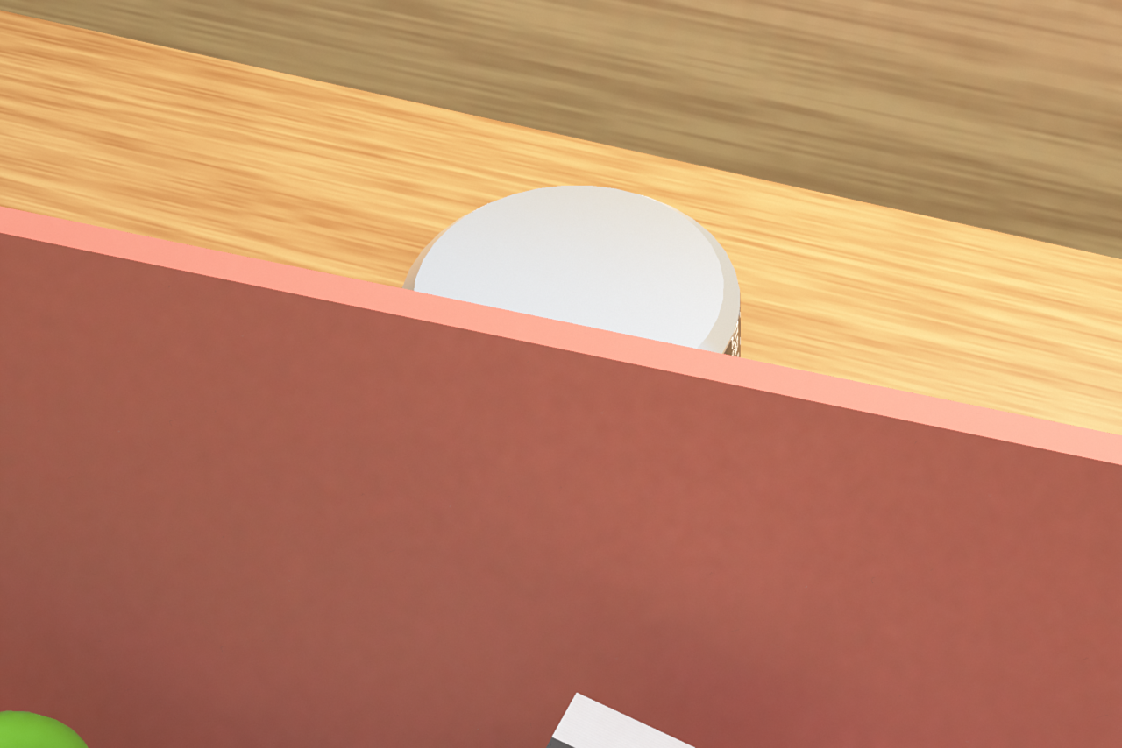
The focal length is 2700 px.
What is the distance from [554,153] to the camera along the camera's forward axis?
75.8 centimetres

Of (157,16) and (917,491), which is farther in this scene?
(157,16)

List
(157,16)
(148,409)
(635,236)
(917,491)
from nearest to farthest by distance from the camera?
1. (917,491)
2. (148,409)
3. (635,236)
4. (157,16)

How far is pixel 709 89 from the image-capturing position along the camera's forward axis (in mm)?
858

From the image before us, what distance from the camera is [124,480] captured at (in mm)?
451

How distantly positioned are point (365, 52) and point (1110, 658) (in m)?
0.548

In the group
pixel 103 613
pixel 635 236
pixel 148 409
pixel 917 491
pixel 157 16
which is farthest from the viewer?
pixel 157 16

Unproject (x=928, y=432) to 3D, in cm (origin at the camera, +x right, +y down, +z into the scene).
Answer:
(5.2, 0.8, 37.9)

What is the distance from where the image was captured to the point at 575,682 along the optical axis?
449 millimetres

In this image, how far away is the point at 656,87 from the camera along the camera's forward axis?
0.866 meters

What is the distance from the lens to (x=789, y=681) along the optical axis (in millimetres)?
429

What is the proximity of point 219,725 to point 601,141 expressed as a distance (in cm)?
42.8

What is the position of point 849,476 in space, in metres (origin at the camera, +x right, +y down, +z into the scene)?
(0.042, 0.015, 0.390)

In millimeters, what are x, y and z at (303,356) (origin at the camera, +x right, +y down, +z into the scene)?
(-39, -3, 413)

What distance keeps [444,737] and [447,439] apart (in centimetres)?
7.9

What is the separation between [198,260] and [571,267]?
271 mm

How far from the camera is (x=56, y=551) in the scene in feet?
1.551

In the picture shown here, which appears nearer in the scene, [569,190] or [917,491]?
[917,491]

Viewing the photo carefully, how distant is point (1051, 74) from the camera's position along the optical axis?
0.802 meters

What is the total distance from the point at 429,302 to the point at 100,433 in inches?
2.91

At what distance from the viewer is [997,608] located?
1.312 ft

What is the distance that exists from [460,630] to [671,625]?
40 millimetres

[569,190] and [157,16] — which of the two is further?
[157,16]
